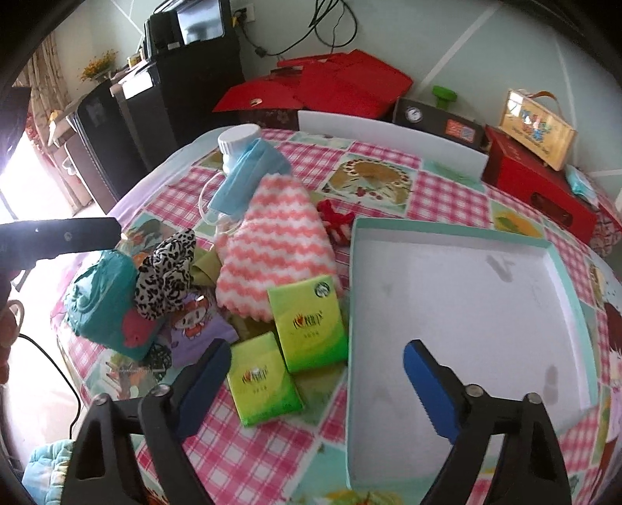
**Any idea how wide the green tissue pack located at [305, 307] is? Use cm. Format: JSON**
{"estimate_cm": 4.6}

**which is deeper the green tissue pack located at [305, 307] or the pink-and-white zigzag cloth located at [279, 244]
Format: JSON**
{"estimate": "pink-and-white zigzag cloth"}

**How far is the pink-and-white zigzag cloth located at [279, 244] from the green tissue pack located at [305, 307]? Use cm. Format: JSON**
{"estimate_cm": 7.2}

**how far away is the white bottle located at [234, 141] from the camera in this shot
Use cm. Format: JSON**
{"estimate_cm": 21.6}

